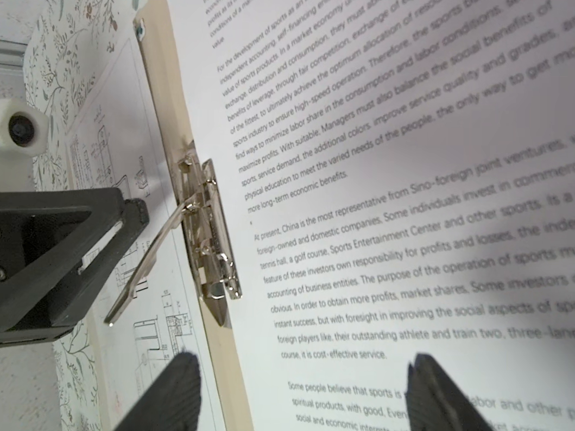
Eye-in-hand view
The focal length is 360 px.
To open up space between the gripper and the metal clip at (x=208, y=233), which way should the gripper move sideways?
a) right b) left
=> a
After a forward step of 0.24 m, would the gripper's fingertips sit short of the metal clip at (x=208, y=233)?
a) No b) Yes
=> a
